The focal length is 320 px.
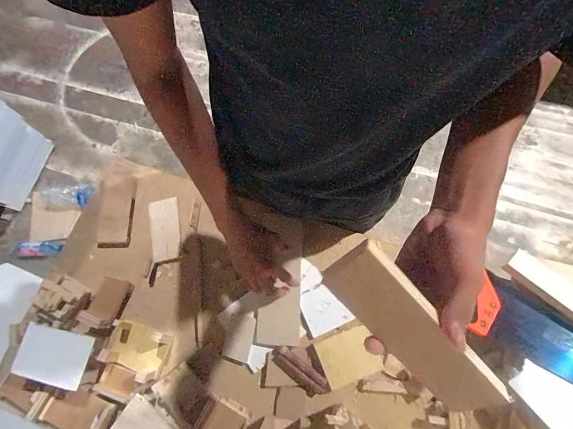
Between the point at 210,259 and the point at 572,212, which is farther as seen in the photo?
the point at 572,212

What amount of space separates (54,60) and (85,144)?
49.6 centimetres

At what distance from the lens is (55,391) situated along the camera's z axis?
58.4 centimetres

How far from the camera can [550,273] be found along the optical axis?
0.552 meters

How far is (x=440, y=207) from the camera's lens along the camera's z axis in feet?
1.081

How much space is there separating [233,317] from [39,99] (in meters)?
1.814

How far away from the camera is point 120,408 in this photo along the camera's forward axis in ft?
1.896

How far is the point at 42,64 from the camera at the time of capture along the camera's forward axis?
169.5 centimetres

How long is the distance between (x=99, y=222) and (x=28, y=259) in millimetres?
988

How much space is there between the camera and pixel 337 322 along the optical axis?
0.600 metres

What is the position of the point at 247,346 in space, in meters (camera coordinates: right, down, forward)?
(-0.073, 0.247, 0.601)

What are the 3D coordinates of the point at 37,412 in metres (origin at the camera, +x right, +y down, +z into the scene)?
(-0.441, 0.350, 0.567)

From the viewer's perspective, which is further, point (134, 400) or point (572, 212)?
point (572, 212)

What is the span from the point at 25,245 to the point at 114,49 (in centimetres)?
114.5

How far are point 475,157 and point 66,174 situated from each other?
189.5cm

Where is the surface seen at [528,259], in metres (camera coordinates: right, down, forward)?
(0.433, 0.080, 0.572)

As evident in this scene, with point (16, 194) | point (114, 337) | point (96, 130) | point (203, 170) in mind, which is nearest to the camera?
point (203, 170)

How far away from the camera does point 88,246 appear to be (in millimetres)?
670

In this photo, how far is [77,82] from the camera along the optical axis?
5.665 feet

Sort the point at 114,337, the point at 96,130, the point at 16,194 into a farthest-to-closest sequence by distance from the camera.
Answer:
the point at 96,130 > the point at 16,194 > the point at 114,337

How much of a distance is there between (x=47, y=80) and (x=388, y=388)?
2094 millimetres

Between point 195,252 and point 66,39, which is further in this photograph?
point 66,39

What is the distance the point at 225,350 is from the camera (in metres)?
0.598
